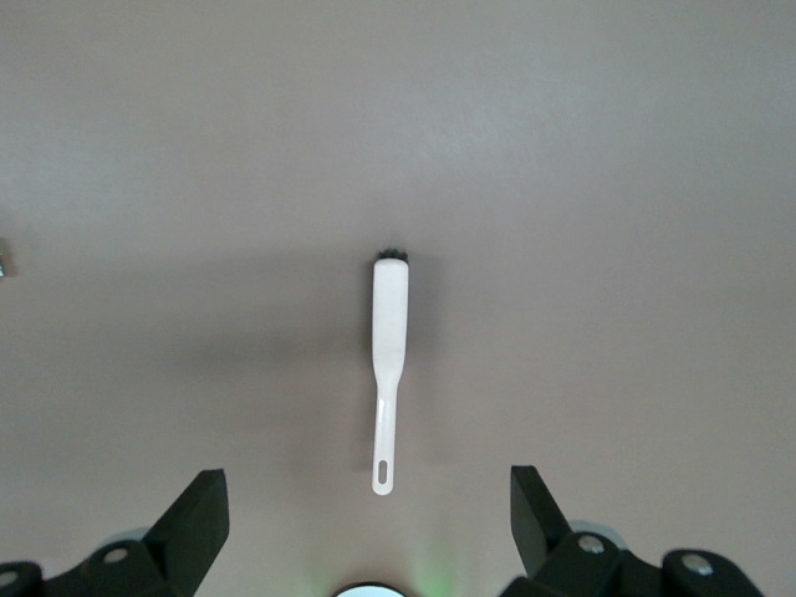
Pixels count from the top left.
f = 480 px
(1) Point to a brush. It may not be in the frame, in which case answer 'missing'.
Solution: <388, 347>
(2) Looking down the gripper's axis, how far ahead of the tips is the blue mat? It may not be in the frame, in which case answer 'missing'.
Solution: missing
